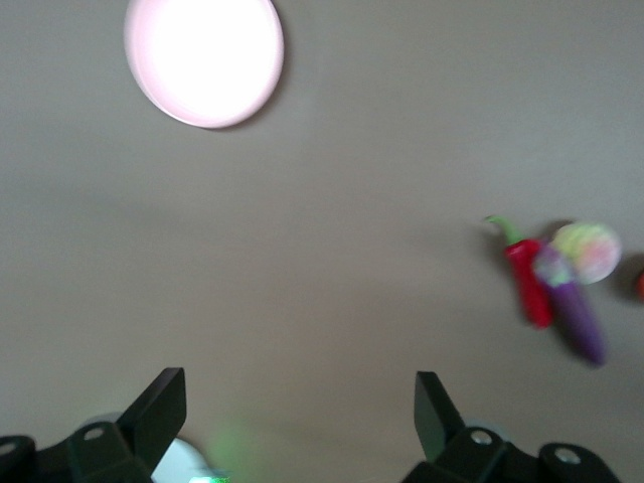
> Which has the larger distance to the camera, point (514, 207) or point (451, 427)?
Point (514, 207) is the more distant one.
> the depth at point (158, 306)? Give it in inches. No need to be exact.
Depth: 24 inches.
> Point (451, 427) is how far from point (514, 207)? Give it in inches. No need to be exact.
About 19 inches, straight-line.
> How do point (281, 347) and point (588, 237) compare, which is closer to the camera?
Point (588, 237) is closer to the camera.
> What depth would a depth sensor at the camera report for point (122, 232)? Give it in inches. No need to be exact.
About 23 inches from the camera.
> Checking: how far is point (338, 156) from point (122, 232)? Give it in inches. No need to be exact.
It comes to 14 inches.
